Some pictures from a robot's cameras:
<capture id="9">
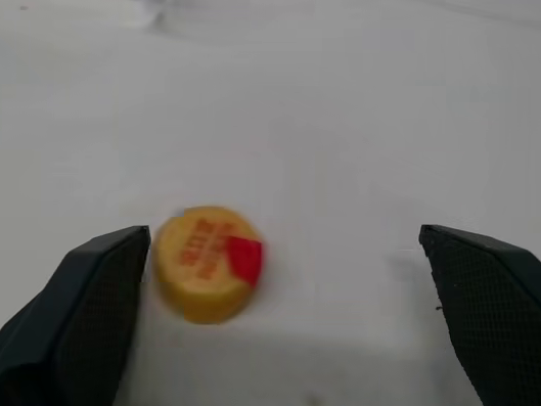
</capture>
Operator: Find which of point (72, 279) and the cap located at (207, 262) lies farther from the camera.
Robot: The cap located at (207, 262) is the farther one.
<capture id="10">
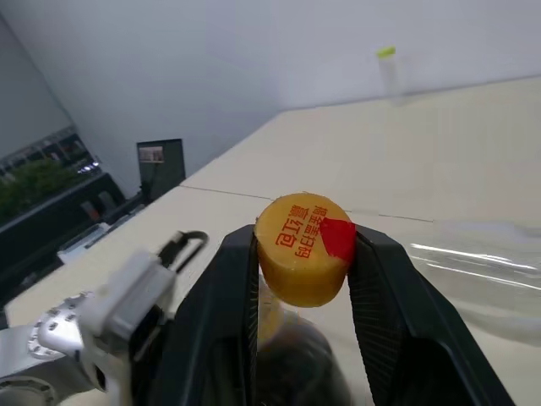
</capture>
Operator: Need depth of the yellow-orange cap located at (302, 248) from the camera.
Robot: 8.6 cm or so.
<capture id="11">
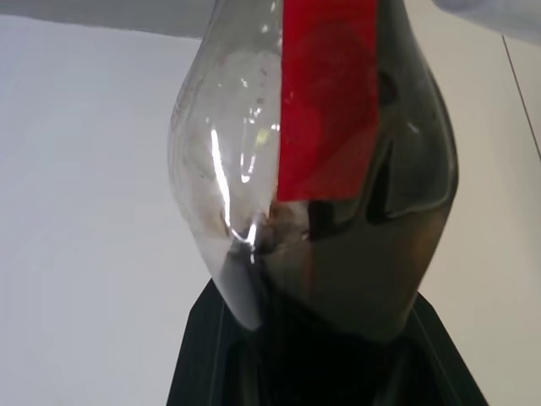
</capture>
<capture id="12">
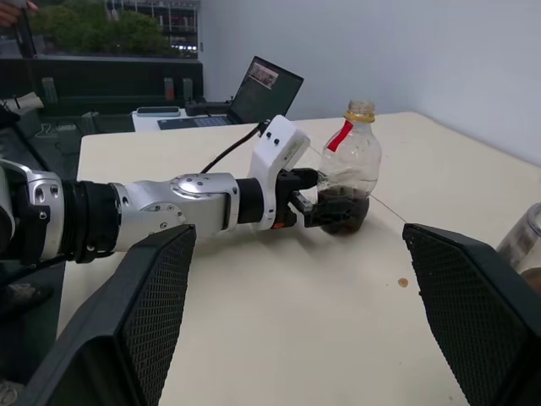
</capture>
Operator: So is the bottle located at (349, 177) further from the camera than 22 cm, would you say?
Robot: Yes
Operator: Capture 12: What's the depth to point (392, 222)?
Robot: 42.4 cm.
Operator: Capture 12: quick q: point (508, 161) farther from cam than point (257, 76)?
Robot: No
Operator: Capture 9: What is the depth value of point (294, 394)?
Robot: It's about 9.0 cm away.
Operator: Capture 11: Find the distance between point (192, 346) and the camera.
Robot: 6.2 cm from the camera.
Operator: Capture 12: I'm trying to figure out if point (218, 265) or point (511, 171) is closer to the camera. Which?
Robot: Should be point (218, 265).
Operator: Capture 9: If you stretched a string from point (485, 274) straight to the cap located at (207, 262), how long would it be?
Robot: That's roughly 5.7 cm.
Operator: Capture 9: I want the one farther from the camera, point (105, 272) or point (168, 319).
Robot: I think point (168, 319).
